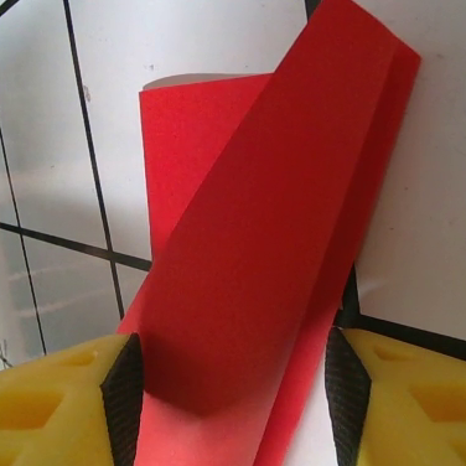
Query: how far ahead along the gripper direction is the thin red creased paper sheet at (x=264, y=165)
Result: 10 mm.
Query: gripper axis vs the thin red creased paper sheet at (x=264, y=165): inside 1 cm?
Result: No.
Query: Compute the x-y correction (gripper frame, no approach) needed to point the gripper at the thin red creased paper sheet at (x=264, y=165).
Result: 5 mm right, 36 mm up.
